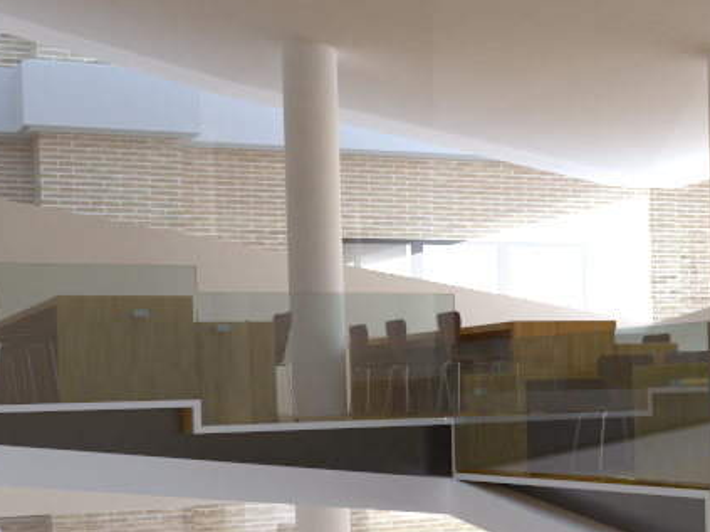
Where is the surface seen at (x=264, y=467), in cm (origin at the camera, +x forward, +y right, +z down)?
(876, -53, 118)

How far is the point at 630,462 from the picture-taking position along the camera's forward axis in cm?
743

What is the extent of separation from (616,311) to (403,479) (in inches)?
254

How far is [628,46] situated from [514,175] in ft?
13.3

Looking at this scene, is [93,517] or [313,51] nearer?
[313,51]

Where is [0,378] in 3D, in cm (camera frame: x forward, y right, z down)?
(829, -191, 62)

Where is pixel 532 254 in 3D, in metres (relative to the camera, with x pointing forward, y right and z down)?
(14.71, 1.76, -0.12)

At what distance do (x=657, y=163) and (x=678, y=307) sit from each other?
1.45 meters

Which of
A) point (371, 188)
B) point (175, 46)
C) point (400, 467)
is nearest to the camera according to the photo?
point (400, 467)

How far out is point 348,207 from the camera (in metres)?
14.1

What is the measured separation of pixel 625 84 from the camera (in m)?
11.8

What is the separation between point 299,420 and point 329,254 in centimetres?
309

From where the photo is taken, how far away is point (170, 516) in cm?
1326

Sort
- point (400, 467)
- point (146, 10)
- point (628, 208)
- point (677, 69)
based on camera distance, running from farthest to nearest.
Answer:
point (628, 208) > point (146, 10) > point (677, 69) > point (400, 467)

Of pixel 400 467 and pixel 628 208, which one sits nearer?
pixel 400 467

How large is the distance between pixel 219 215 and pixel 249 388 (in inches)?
201

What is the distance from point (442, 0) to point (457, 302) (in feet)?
14.7

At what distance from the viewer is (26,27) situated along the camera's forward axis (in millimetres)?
13259

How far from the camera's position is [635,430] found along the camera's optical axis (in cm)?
740

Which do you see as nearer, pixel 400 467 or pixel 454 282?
pixel 400 467

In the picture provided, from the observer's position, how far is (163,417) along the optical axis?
8839 mm

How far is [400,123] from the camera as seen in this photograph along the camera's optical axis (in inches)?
565

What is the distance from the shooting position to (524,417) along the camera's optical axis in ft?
27.5
